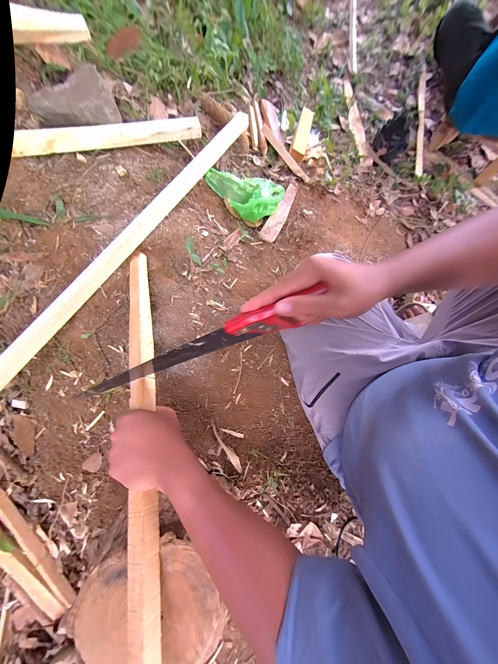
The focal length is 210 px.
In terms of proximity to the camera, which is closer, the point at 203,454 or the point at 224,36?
the point at 203,454

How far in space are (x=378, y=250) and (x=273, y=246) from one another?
490 mm

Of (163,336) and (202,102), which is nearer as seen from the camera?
(163,336)

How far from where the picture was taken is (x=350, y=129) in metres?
1.158

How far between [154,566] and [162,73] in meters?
1.130

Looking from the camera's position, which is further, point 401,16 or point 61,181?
point 401,16

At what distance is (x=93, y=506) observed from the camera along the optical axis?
1.520ft

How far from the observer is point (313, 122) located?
95.4 cm

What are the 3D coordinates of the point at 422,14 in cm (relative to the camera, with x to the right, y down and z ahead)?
(106.1, -193.8, 129.1)

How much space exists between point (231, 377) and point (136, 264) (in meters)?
0.345

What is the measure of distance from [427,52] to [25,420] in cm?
250.9

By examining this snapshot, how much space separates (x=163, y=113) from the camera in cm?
62.3

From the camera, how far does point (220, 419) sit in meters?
0.470

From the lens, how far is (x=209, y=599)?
0.290m

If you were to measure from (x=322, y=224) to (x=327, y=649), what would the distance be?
93.1 cm

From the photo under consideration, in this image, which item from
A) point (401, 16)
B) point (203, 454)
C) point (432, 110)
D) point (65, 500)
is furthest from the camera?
point (401, 16)

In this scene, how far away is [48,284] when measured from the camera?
0.503 metres

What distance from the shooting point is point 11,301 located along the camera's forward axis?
1.620 ft

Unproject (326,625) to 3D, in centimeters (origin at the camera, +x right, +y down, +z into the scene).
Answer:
(7.0, 26.5, 19.1)

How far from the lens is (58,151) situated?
51.4cm

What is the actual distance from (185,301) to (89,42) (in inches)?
29.00

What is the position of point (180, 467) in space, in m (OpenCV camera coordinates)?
(-0.094, 0.186, 0.289)

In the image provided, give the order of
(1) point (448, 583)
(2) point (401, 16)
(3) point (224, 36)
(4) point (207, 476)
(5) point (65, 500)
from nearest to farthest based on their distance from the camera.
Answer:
(1) point (448, 583)
(4) point (207, 476)
(5) point (65, 500)
(3) point (224, 36)
(2) point (401, 16)
